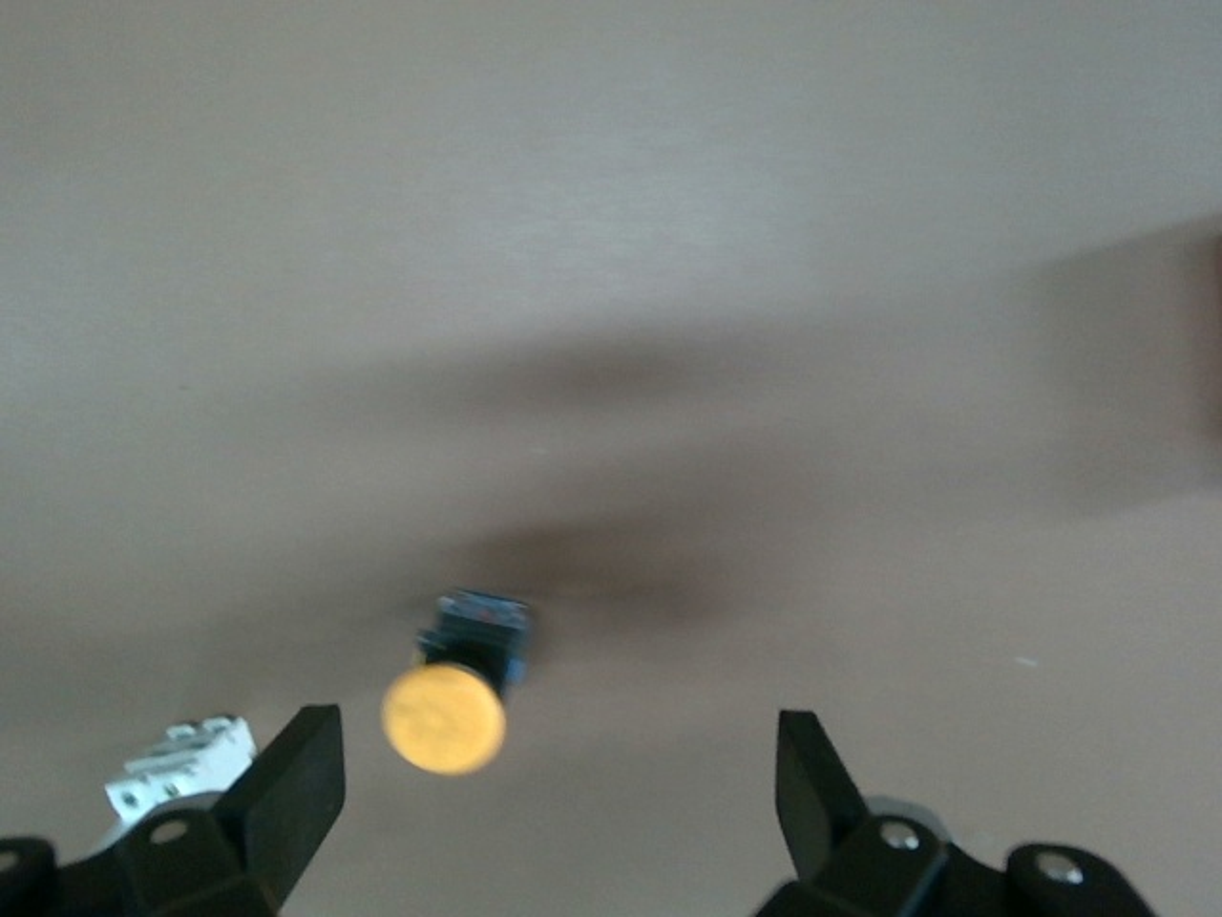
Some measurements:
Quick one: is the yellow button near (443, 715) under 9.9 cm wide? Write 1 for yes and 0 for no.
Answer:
1
